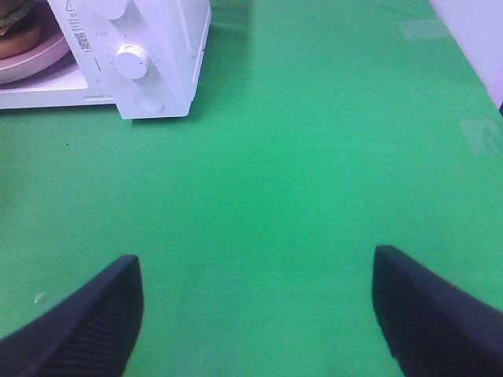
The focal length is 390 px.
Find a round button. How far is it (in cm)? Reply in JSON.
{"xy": [131, 58], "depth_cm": 43.9}
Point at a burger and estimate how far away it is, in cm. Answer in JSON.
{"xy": [20, 25], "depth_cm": 54.5}
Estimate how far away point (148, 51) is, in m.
0.447
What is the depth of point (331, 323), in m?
0.351
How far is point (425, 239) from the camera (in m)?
0.398
